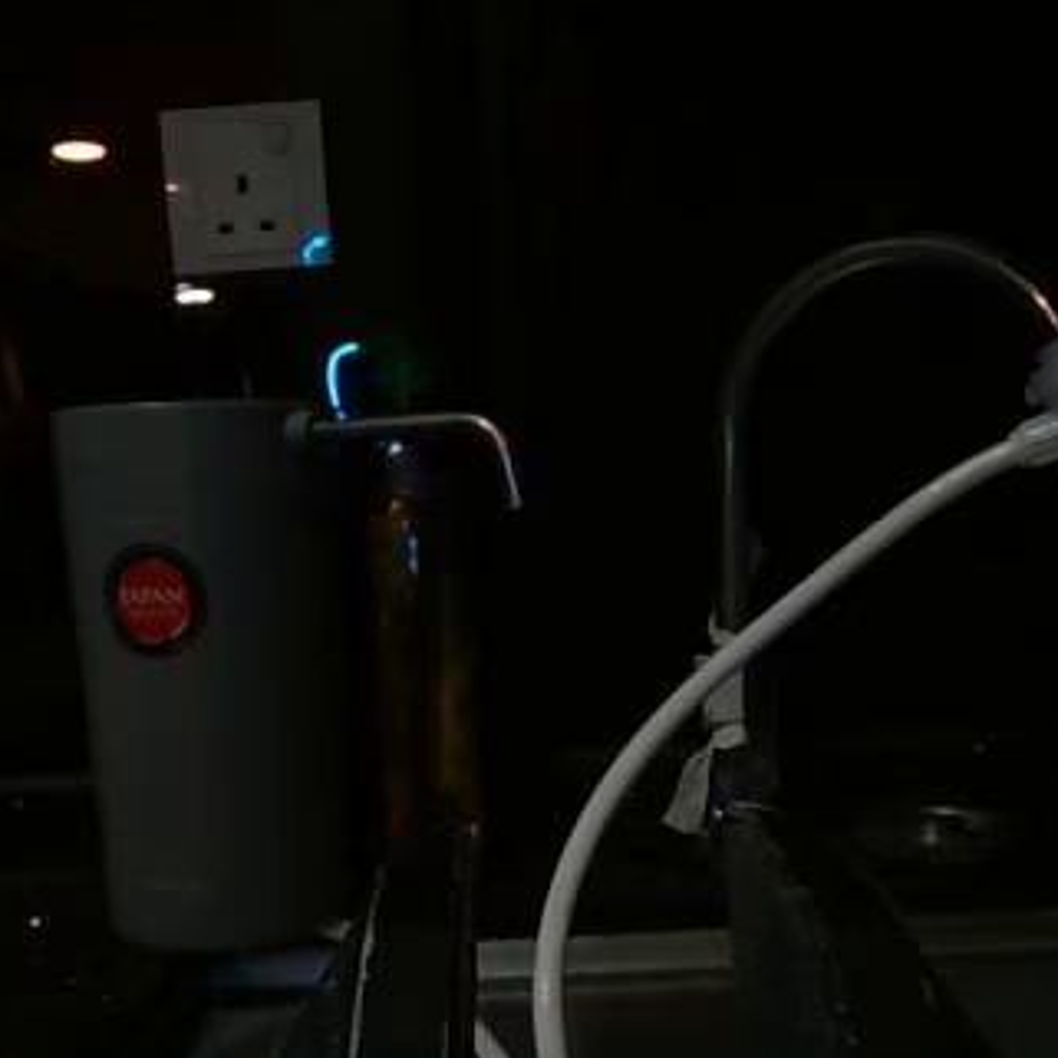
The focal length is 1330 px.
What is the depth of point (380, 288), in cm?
69.5
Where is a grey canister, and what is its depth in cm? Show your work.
Pixel: (202, 529)
Edge pixels: (188, 403), (253, 946)
Span in pixels = √((253 − 188)² + (946 − 403)²) = 547 px
Actual span ≈ 24.2 cm
Depth = focal length × actual span / span in pixels = 1330 × 24.2 / 547 = 58.8 cm
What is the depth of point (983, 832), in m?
0.682
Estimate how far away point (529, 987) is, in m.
0.622
